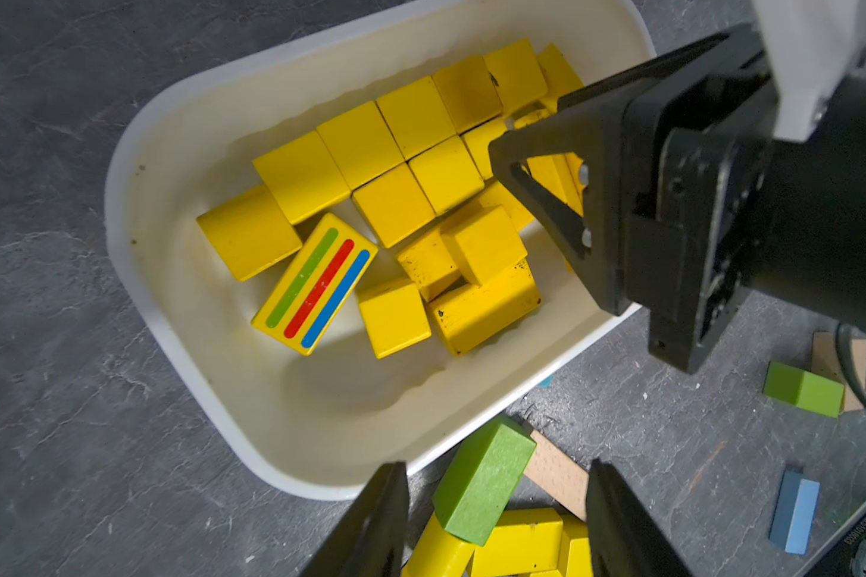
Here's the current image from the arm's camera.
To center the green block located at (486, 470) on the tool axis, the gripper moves 0.4 centimetres left and 10.7 centimetres down.
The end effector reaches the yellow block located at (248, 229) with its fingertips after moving 10.6 centimetres left, 2.2 centimetres up and 9.7 centimetres forward.
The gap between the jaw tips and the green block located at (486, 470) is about 13.7 centimetres.
